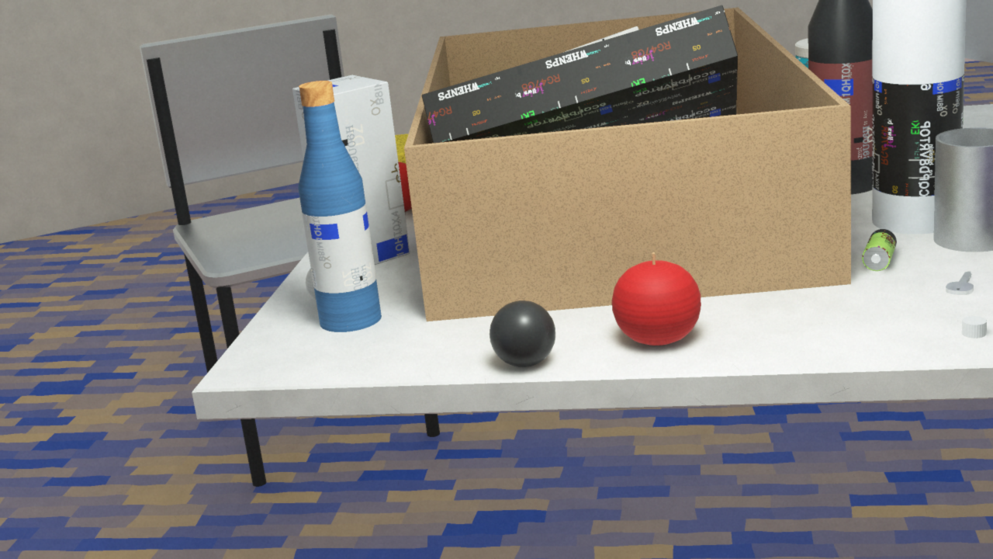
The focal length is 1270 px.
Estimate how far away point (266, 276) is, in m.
2.45
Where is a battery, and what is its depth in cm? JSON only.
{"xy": [879, 250], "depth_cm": 120.6}
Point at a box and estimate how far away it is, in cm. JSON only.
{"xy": [600, 85], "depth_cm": 122.6}
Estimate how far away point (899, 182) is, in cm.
128.9
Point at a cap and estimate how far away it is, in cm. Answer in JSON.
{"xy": [973, 327], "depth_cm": 104.9}
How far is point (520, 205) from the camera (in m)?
1.17
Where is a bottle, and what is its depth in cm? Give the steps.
Pixel: (335, 220)
Opposite edges: (314, 81), (353, 330)
Size in pixels = √((353 - 314)² + (330 - 81)²) = 252 px
True size ≈ 23.6 cm
Depth = focal length × true size / size in pixels = 1270 × 23.6 / 252 = 118.9 cm
